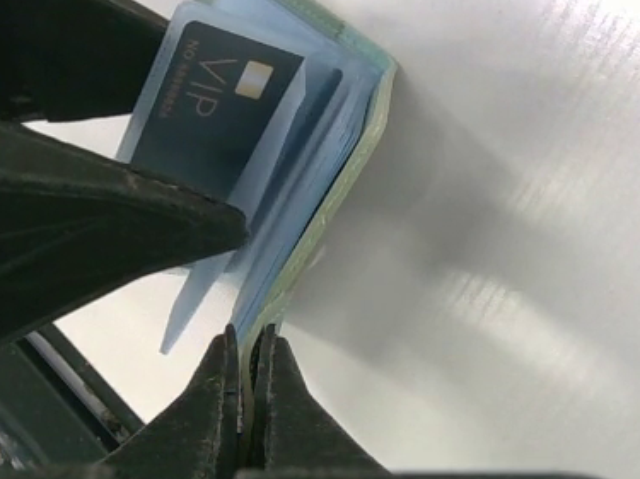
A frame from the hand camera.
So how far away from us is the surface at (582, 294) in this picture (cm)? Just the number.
18.6
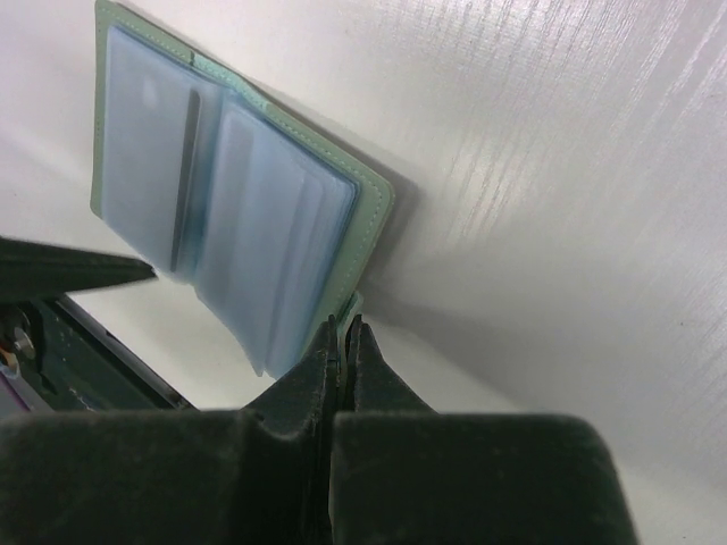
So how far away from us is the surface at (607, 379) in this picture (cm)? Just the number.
12.8
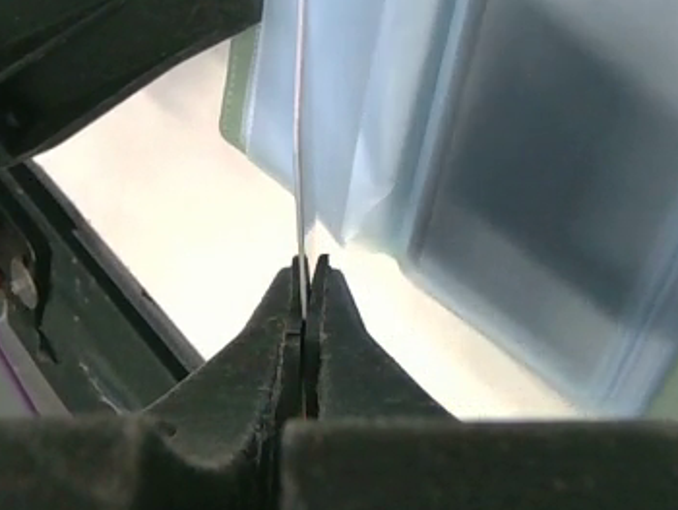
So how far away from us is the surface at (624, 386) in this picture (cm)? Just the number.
17.0
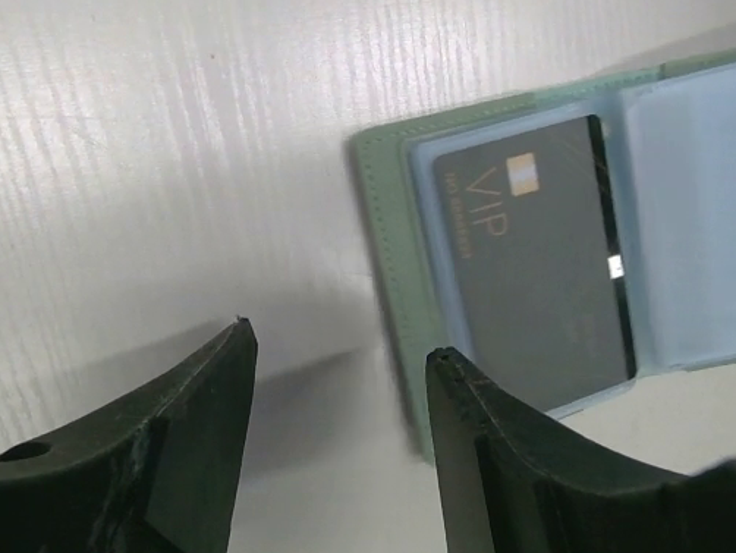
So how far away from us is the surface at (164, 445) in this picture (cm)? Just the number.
8.5
